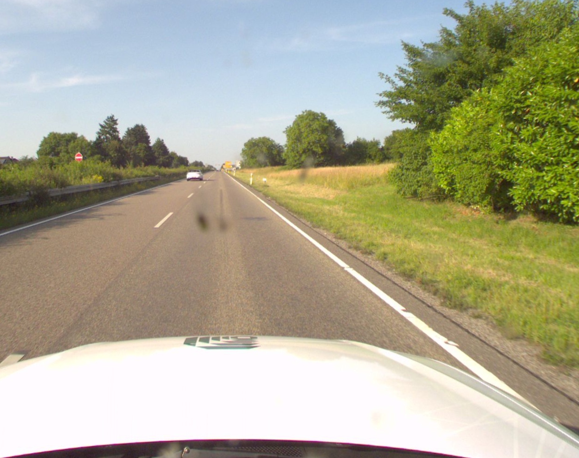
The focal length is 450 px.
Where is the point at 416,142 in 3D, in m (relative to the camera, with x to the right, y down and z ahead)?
(4.45, -3.19, 17.16)

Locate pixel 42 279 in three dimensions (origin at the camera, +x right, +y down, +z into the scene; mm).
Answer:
(-3511, 720, 6019)

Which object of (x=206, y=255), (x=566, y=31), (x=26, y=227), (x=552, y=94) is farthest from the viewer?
(x=26, y=227)

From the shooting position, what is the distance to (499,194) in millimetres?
12412

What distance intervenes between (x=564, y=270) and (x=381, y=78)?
40.0 feet

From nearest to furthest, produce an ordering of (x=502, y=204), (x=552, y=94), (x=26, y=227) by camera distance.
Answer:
(x=552, y=94), (x=26, y=227), (x=502, y=204)

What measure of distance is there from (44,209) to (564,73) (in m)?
14.6

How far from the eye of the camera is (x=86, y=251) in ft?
26.2

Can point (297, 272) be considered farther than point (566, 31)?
No

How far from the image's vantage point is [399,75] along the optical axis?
59.4 ft

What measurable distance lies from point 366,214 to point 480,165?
14.8ft

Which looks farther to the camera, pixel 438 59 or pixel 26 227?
pixel 438 59

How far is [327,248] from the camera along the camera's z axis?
29.4 ft

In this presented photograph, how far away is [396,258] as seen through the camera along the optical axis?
815 centimetres

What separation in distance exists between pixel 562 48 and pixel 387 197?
9.03 meters

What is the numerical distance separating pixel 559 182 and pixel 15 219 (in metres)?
13.3

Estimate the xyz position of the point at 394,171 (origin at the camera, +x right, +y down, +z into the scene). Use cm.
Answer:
(446, -260, 2092)

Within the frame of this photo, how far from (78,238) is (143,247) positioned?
204 cm

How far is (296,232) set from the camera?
11028mm

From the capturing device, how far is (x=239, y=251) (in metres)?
8.40

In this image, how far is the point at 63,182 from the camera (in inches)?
673

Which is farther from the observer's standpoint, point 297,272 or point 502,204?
point 502,204

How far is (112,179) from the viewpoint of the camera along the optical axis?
2423 centimetres
